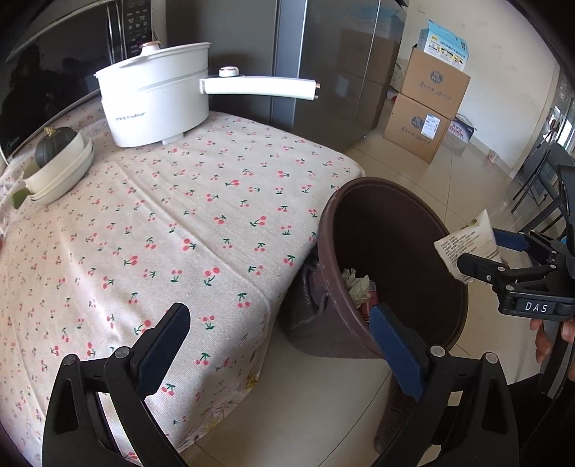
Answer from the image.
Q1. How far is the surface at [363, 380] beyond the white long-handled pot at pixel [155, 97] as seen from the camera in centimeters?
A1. 14.9 cm.

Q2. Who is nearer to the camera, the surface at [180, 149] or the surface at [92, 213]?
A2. The surface at [92, 213].

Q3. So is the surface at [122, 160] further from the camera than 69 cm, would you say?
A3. No.

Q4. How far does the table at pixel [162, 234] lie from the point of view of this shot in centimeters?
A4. 20.9 cm.

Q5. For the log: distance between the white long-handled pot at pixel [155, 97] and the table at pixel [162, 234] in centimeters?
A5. 23.8 cm.

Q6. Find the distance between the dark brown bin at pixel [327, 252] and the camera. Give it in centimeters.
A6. 20.1 cm.

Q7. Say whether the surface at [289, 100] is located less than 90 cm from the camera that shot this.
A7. Yes.

